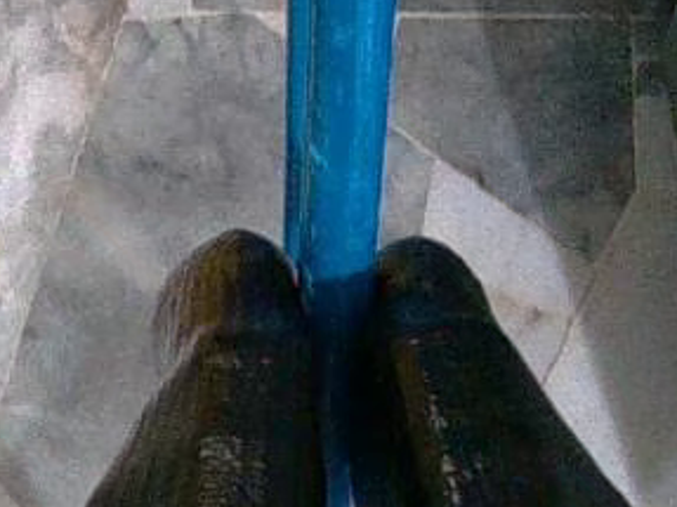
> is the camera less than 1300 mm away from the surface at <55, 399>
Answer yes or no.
yes
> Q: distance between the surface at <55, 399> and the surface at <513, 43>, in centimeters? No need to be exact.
50 cm
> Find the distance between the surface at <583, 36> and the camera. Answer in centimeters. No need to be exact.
88 cm
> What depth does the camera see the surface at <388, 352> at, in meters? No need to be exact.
0.08 m
